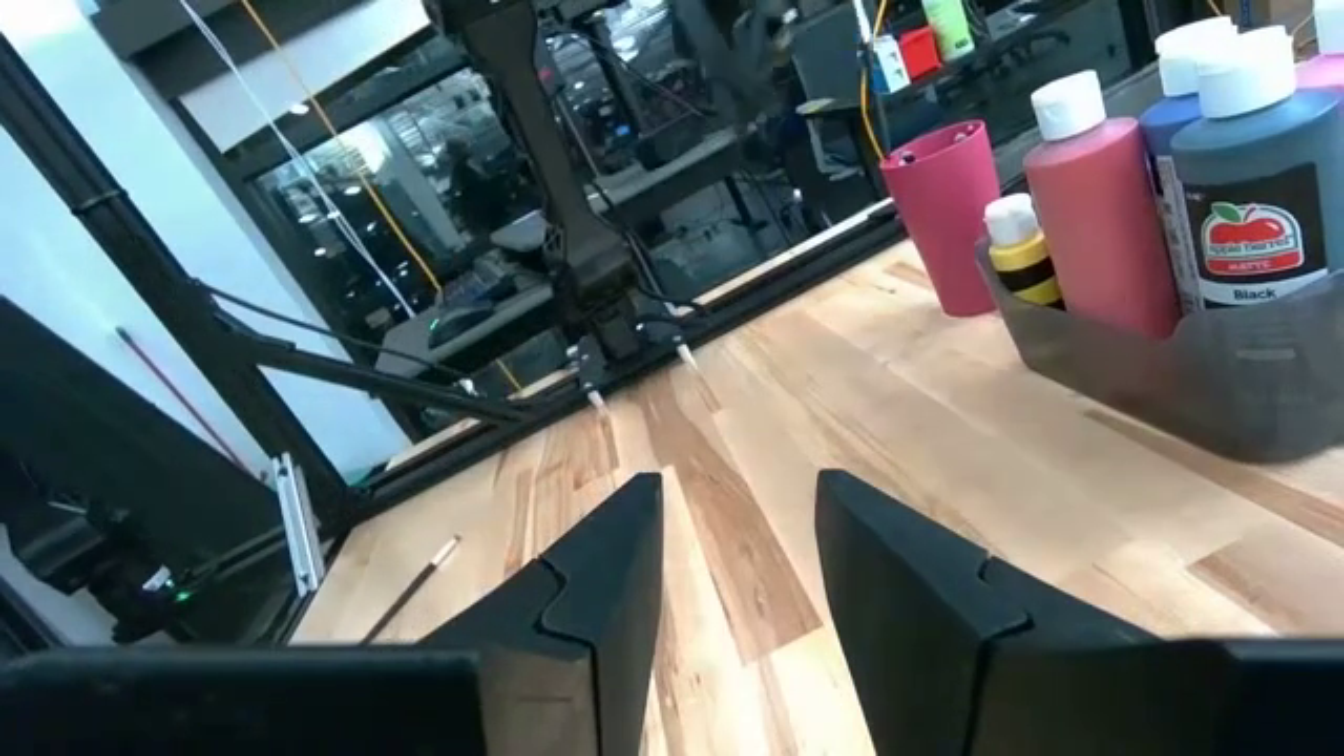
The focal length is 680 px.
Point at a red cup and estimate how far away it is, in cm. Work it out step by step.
Position in the image: (939, 171)
Endpoints: (928, 132), (987, 310)
Span in pixels = √((987 - 928)² + (310 - 132)²) = 188 px
Actual span ≈ 14.4 cm
Depth = focal length × actual span / span in pixels = 680 × 14.4 / 188 = 52.1 cm
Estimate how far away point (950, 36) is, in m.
2.33
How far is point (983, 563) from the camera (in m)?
0.07
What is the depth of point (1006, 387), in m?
0.43
